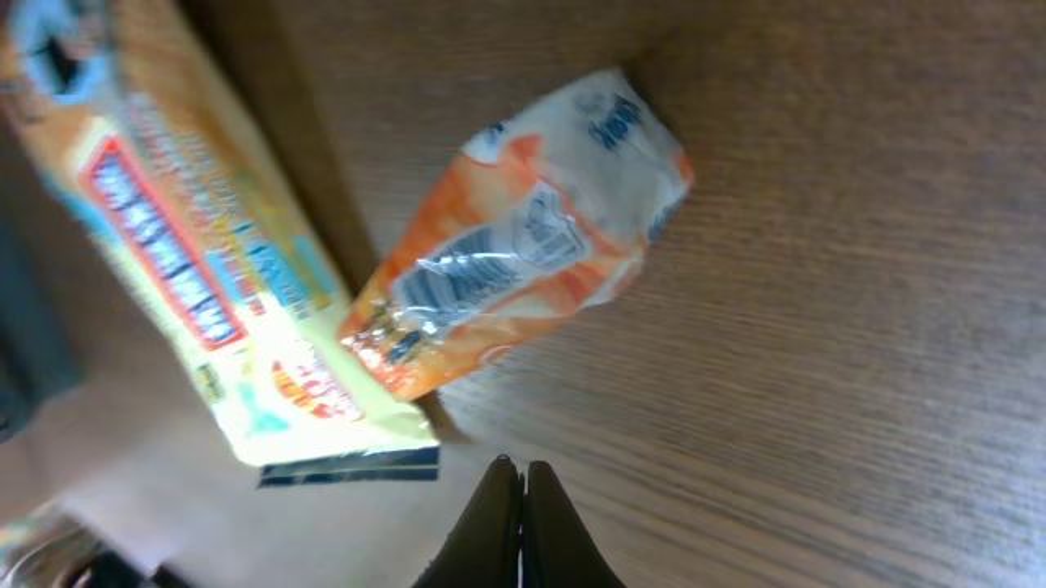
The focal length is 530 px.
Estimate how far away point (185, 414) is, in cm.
34.5
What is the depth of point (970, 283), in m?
0.100
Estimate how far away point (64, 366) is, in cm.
43.1
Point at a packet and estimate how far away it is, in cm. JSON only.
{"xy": [553, 198], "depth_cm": 8.5}
